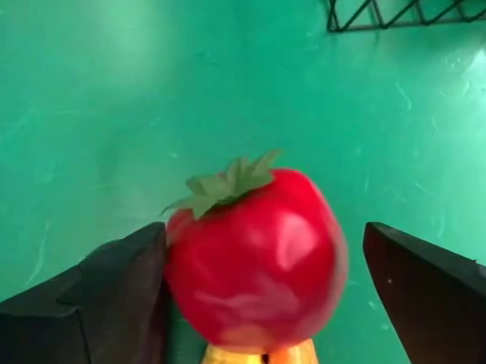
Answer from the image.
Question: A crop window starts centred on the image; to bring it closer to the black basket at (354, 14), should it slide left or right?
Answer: Right

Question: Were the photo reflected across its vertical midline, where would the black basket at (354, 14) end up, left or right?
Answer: Left

